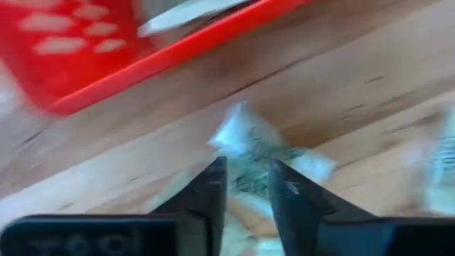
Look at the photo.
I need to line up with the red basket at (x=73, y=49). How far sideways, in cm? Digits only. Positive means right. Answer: -6.0
